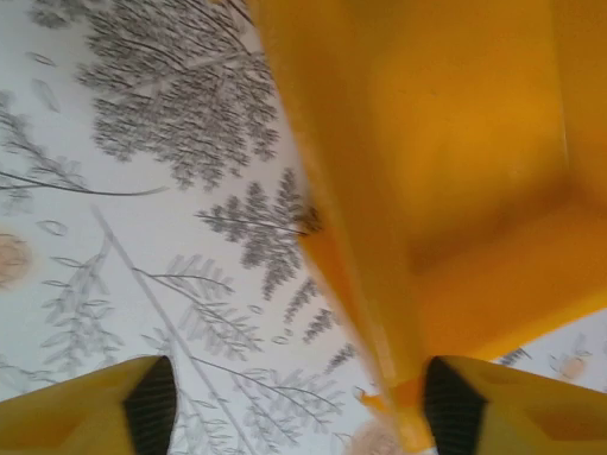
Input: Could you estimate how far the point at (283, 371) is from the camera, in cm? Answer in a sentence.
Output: The point at (283, 371) has a depth from the camera of 17.9cm.
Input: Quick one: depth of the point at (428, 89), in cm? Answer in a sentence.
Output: The point at (428, 89) appears at a camera distance of 15.5cm.
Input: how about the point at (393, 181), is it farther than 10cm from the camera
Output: Yes.
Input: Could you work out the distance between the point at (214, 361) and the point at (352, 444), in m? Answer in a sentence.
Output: As the crow flies, the point at (214, 361) to the point at (352, 444) is 0.077m.
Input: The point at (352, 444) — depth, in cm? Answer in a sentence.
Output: The z-distance from the camera to the point at (352, 444) is 20.3cm.
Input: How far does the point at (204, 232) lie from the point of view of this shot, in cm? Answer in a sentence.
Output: Seen from the camera, the point at (204, 232) lies at a depth of 15.2cm.
